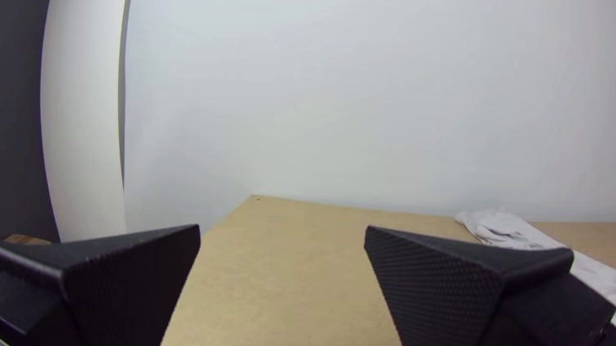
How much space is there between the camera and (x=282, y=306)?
10.84 inches

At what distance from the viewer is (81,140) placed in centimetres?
66.7

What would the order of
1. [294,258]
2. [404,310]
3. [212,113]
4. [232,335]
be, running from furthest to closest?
[212,113]
[294,258]
[232,335]
[404,310]

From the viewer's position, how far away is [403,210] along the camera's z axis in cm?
57.1

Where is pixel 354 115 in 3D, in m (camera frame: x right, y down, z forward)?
(0.092, -0.112, 0.542)

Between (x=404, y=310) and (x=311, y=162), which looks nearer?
(x=404, y=310)

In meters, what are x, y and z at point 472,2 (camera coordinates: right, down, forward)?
(0.364, -0.356, 0.444)

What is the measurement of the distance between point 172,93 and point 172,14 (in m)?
0.205

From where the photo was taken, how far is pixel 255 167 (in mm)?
596

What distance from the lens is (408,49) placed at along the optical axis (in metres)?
0.495

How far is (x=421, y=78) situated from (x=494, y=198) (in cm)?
31.4

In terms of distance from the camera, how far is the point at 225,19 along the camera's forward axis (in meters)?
0.531

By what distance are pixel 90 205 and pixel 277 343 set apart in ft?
2.766

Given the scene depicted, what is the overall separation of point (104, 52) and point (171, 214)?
50.7 cm

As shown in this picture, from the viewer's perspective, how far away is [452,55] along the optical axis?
483 millimetres

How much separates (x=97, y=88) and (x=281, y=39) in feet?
1.843

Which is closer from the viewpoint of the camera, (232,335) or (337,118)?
(232,335)

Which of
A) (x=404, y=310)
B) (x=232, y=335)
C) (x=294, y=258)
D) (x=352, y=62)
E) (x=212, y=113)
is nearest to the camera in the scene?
(x=404, y=310)

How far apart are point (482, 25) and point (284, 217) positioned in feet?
1.892

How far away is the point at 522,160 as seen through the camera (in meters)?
0.503

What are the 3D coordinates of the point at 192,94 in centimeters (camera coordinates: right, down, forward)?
(-25.9, -17.7, 58.1)

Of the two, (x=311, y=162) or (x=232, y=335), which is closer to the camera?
(x=232, y=335)

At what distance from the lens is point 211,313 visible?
0.250 meters
